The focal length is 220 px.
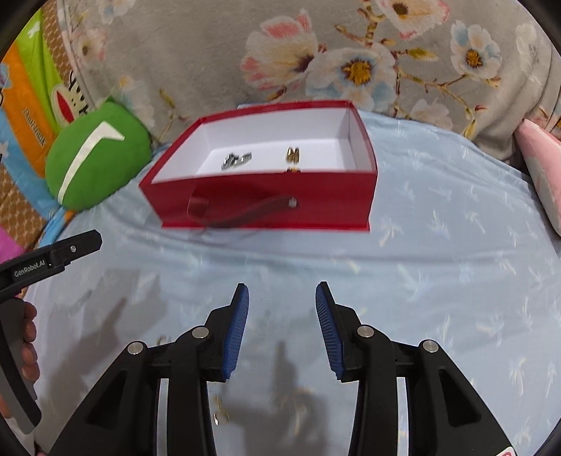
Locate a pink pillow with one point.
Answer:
[547, 173]

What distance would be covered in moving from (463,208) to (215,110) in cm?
59.5

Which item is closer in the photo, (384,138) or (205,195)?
(205,195)

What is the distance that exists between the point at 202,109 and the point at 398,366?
61.5cm

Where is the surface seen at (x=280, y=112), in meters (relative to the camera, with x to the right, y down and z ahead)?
(0.000, -0.231, 0.403)

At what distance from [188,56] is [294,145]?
1.115 ft

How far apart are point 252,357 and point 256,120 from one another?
1.378ft

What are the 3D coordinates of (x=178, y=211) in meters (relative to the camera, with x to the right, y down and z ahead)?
(-0.151, -0.025, 0.306)

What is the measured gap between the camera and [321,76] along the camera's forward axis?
1.349 feet

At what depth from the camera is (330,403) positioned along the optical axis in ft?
0.46

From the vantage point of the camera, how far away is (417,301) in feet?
0.64

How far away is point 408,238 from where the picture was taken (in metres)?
0.26

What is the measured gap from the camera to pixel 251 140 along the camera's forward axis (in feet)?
1.52

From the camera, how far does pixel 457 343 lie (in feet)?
0.49

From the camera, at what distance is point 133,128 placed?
49.0 centimetres

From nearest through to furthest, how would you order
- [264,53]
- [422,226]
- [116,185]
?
[422,226]
[264,53]
[116,185]

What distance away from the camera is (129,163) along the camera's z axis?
0.49 metres

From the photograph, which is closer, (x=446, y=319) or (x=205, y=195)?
(x=446, y=319)
